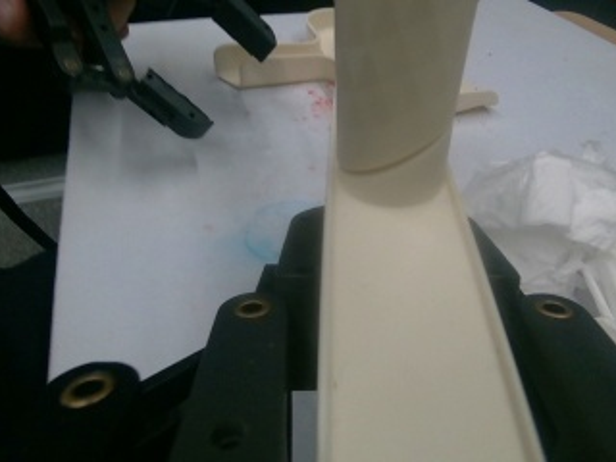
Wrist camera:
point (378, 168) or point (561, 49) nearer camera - Point (378, 168)
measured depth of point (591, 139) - 270 millimeters
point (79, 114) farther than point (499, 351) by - 223 millimeters
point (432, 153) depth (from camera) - 95 millimeters
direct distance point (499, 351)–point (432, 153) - 48 millimeters
